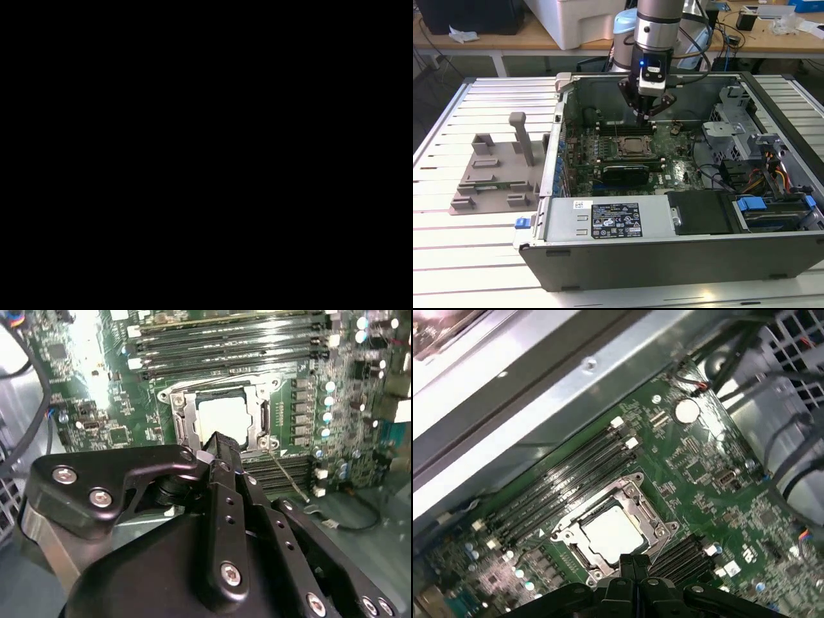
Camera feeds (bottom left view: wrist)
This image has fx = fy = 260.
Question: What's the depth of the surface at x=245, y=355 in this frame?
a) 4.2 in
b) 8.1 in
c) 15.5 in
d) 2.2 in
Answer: b

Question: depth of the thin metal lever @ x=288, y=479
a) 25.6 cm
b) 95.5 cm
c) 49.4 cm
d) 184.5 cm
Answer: a

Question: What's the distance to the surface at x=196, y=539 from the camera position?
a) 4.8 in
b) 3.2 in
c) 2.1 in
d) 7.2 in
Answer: b

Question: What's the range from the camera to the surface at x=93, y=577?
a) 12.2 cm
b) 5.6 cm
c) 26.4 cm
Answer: b

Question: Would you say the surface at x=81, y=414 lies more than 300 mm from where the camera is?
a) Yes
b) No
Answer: b

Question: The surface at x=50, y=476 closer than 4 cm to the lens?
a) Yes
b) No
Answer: b

